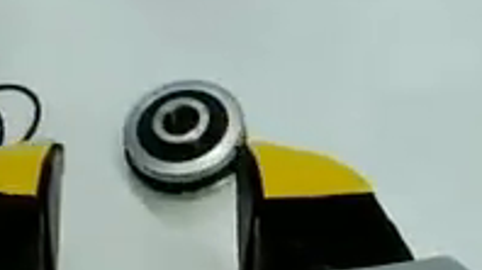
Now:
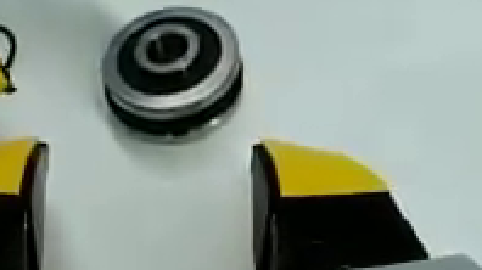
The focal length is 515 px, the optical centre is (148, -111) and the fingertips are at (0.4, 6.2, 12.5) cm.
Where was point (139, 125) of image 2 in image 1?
[156, 185]
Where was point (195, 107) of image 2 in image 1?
[205, 172]
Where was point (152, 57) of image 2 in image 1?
[167, 128]
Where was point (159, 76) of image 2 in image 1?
[174, 145]
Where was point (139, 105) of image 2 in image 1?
[157, 170]
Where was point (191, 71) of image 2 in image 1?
[202, 142]
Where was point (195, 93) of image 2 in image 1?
[206, 161]
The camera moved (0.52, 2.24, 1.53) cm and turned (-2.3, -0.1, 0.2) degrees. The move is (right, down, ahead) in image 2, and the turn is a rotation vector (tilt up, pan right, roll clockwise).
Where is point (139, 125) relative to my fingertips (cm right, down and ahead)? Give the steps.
Match in image 1: (156, 185)
Lens distortion: too large to triangulate
Depth ≈ 13.8 cm
Right of the camera ≈ -0.3 cm
Down from the camera ≈ 6.8 cm
From the fingertips = (right, down, depth) - fingertips = (-0.3, 6.8, 13.8) - (0.4, 6.2, 12.5) = (-0.7, 0.6, 1.3) cm
Between the fingers? maybe
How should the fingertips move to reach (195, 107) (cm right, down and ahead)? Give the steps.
Match in image 1: (205, 172)
Lens distortion: too large to triangulate
Depth ≈ 13.0 cm
Right of the camera ≈ 1.3 cm
Down from the camera ≈ 5.9 cm
From the fingertips = (right, down, depth) - fingertips = (1.3, 5.9, 13.0) - (0.4, 6.2, 12.5) = (0.9, -0.3, 0.5) cm
Between the fingers? yes
